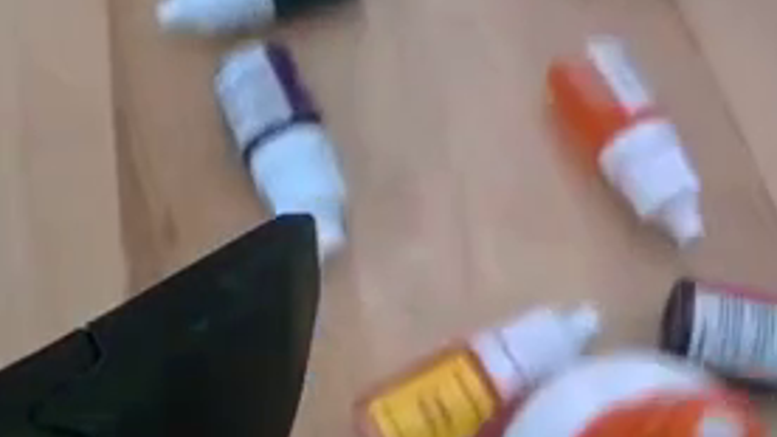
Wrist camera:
Relative position in the image: is the orange bottle at column 606, row 111 right or left of the small yellow-labelled bottle at column 432, row 404?
=> right
Image-space vertical direction of the small yellow-labelled bottle at column 432, row 404 relative to the orange bottle at column 606, row 111: up or down?
=> down
Is the orange bottle at column 606, row 111 too broad to fit between fingers with a 30 mm opening?
=> no
